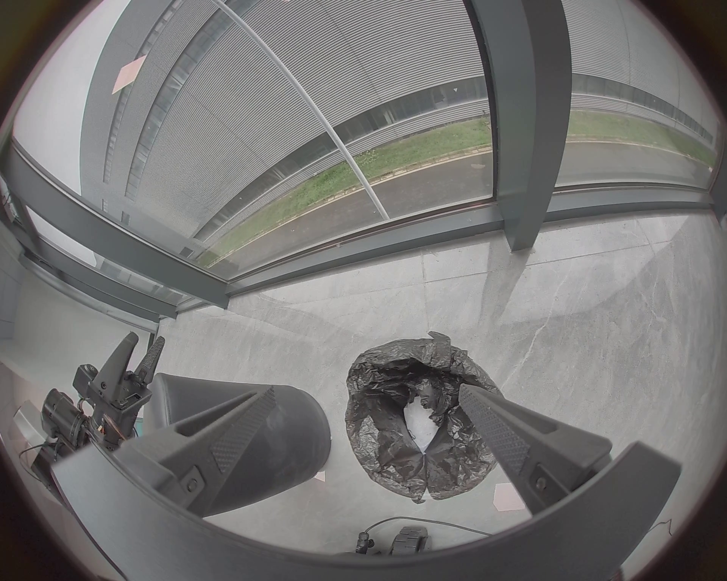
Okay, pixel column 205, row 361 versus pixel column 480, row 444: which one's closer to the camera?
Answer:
pixel column 480, row 444
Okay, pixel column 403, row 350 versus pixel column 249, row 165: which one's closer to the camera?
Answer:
pixel column 403, row 350
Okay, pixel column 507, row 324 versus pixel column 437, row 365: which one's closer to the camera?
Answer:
pixel column 437, row 365
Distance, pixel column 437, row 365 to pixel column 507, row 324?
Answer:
30.6cm
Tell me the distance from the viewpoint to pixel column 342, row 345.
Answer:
61.0cm
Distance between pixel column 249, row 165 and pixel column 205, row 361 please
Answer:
125.4cm
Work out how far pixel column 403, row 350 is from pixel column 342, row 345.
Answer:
38.4cm
